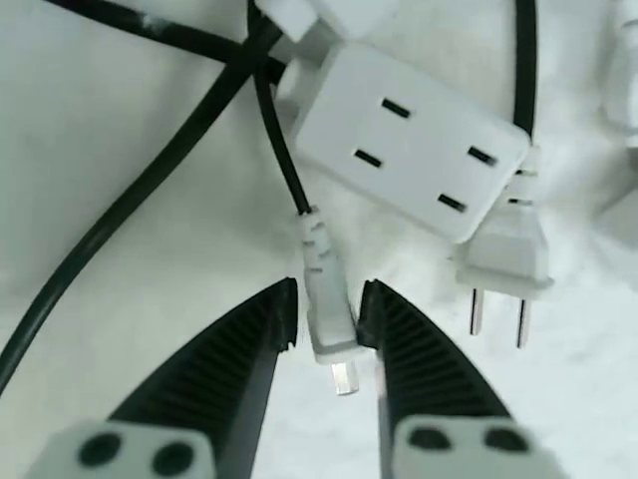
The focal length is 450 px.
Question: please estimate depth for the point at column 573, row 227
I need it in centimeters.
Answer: That's 12.6 centimeters.

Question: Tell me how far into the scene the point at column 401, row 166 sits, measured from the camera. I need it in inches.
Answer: 4.1 inches, roughly.

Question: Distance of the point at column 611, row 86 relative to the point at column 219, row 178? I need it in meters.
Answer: Close to 0.100 meters.

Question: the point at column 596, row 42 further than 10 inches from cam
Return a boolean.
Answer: false

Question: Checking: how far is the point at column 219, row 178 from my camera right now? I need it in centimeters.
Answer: I'd say 11.5 centimeters.

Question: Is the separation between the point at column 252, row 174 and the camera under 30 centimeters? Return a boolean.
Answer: true

